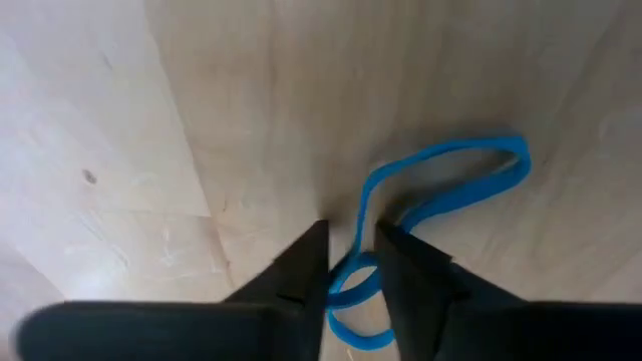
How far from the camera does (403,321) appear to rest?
3.26 inches

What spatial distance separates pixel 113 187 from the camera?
0.342ft

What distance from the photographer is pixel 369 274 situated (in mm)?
121

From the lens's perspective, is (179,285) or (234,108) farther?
(179,285)

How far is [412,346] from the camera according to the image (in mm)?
77

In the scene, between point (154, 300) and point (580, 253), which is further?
point (154, 300)

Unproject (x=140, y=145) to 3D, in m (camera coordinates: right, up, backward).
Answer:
(-0.052, 0.011, -0.092)

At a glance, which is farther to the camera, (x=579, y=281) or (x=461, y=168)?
(x=579, y=281)

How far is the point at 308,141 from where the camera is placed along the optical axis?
85 millimetres

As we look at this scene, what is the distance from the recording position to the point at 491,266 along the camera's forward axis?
113 mm

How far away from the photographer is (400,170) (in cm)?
8.8

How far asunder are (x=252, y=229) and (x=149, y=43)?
0.208ft

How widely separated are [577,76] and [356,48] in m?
0.05

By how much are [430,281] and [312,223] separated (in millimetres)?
48

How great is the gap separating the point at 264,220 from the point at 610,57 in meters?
0.10

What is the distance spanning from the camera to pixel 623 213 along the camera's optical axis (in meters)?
0.09

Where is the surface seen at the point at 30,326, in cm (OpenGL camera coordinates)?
(-3.2, -1.6, -3.6)
